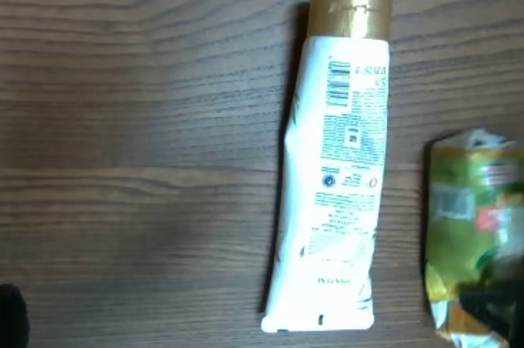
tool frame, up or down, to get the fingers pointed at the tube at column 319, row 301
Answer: down
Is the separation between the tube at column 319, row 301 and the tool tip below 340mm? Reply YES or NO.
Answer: YES
